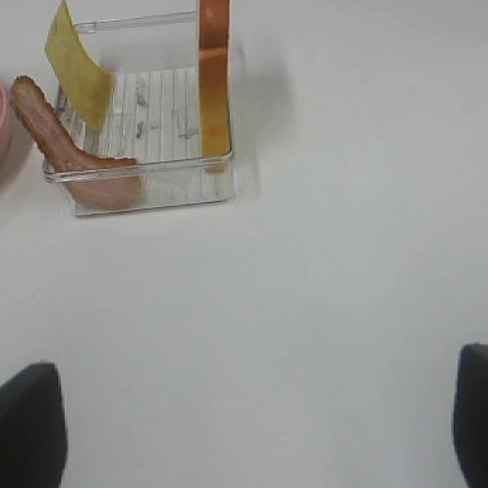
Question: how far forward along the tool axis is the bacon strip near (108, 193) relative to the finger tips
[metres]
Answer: 0.342 m

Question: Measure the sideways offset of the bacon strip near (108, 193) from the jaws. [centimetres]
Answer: Left by 9.7 cm

